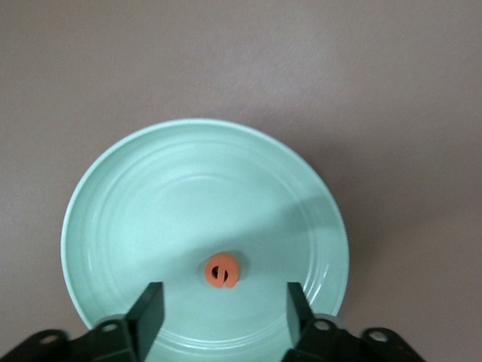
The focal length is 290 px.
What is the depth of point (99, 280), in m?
0.211
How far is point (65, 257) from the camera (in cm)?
20.0
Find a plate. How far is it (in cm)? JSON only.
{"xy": [151, 196], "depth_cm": 20.7}
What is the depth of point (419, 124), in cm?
19.6
